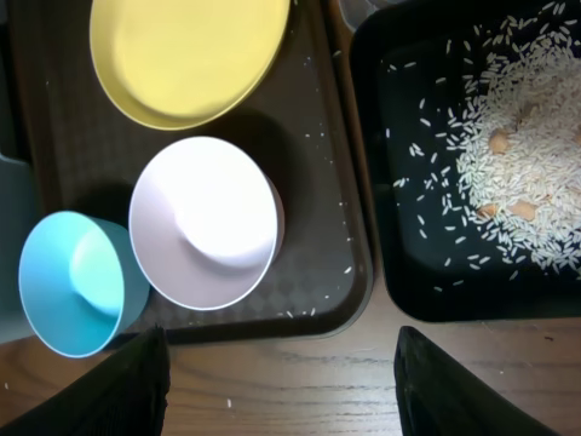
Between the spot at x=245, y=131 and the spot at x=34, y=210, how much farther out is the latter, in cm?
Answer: 7.9
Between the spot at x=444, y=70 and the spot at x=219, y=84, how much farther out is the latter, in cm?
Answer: 5.3
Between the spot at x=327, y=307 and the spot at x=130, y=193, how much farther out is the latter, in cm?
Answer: 5.9
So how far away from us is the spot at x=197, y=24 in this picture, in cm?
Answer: 31.3
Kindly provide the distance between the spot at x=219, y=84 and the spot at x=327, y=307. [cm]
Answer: 19.0
